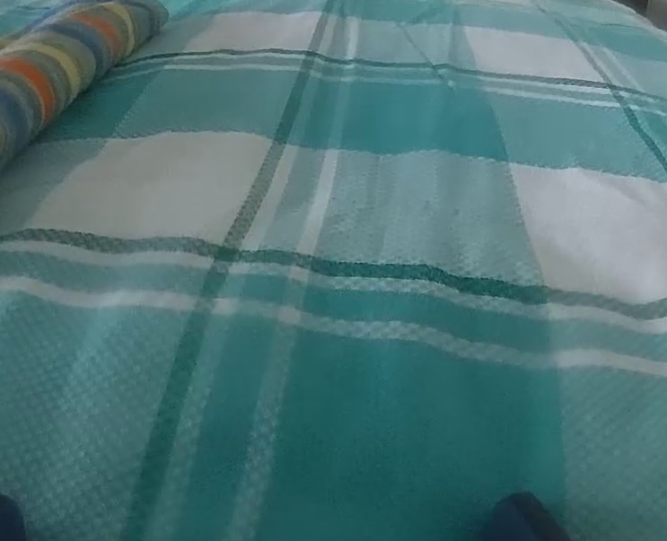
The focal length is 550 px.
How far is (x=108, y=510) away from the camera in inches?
3.70

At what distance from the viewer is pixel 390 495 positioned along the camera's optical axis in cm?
10.4

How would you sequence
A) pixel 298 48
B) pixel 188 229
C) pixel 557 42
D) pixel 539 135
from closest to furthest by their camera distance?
pixel 188 229 → pixel 539 135 → pixel 298 48 → pixel 557 42

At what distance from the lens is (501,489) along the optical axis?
106 mm

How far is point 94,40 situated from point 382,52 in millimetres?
151

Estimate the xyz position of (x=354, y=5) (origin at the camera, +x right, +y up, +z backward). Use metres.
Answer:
(0.019, 0.184, -0.354)

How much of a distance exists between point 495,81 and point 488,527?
9.18 inches

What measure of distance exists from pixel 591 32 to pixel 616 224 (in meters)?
0.262

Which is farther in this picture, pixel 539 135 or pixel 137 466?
pixel 539 135

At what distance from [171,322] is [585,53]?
12.58 inches

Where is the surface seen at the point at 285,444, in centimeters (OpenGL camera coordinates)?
(-1.0, -3.6, -11.0)

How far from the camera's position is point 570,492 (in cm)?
10.4

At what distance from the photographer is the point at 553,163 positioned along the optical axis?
0.210 metres

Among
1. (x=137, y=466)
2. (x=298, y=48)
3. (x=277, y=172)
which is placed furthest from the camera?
(x=298, y=48)

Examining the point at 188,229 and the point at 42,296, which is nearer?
the point at 42,296

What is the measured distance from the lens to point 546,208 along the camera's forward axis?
0.186 meters

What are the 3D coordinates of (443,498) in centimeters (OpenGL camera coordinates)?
(2.3, -4.5, -10.4)

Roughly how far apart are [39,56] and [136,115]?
0.060m

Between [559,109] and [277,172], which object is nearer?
[277,172]

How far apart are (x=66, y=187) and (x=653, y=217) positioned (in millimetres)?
214

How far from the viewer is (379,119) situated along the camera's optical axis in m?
0.225

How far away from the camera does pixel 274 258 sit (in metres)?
0.154

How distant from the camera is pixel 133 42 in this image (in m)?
0.280
